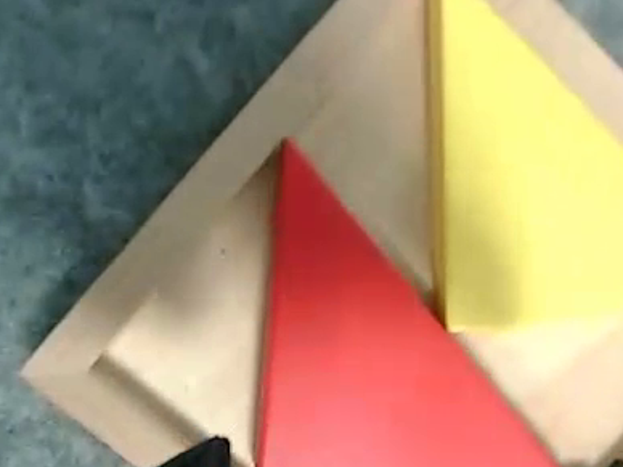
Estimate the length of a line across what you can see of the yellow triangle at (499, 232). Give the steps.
Physical span ≈ 4.6 cm
Endpoints: (438, 292), (607, 130)
Span in the image = √((607 - 438)² + (292 - 130)²) = 234 px
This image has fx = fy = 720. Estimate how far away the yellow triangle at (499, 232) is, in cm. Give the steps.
Distance from the camera = focal length · physical span / span in the image = 720 · 4.6 / 234 = 14.2 cm
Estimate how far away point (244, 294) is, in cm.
15.0
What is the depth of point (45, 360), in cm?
14.6
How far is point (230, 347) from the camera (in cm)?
15.2
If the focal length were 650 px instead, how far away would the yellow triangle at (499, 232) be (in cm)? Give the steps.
Distance from the camera = focal length · physical span / span in the image = 650 · 4.6 / 234 = 12.8 cm
